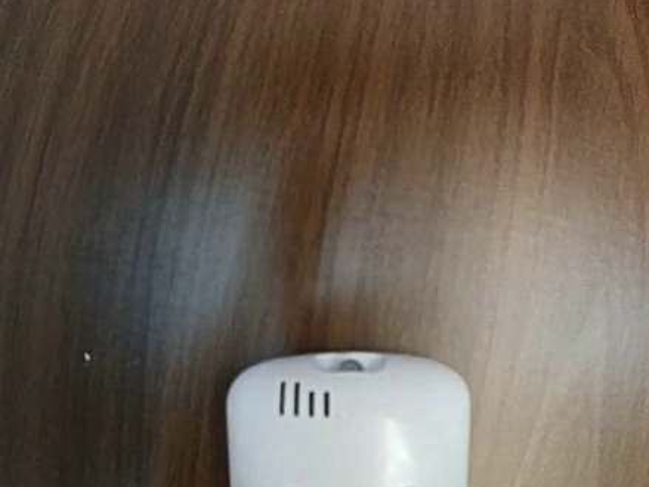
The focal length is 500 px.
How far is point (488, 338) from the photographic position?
0.099 metres

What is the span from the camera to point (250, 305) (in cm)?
10.0

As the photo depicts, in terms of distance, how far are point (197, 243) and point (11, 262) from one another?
0.047 meters

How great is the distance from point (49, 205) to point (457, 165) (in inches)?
3.66

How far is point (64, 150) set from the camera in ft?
0.348

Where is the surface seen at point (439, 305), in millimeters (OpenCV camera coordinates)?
(24, 13, 101)

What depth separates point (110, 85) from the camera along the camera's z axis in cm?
10.9

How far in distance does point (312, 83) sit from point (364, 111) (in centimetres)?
1.3

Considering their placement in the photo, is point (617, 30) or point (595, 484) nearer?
point (595, 484)

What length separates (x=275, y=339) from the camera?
99mm

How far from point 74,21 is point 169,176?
0.056m

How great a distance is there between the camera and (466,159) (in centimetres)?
10.6

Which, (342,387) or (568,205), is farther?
(568,205)

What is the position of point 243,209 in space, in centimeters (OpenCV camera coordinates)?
(-1.7, -0.7, 10.4)

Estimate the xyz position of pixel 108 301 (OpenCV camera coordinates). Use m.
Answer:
(-0.047, 0.012, 0.100)

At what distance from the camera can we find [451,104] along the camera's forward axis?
0.108 m

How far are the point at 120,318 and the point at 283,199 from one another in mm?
43

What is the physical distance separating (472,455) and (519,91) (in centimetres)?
8.4

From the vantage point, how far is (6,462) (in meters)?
0.093

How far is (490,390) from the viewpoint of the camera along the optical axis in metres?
0.098
